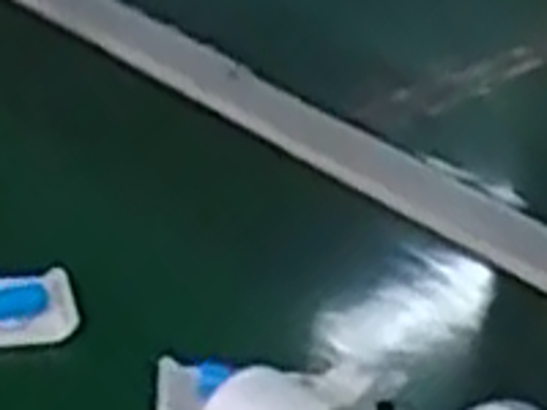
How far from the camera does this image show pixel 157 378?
70.1 centimetres

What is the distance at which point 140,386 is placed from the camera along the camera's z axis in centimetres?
70.1

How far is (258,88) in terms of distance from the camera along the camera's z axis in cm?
101.6

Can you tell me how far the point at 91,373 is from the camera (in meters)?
0.714

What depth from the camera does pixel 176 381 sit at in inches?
27.82
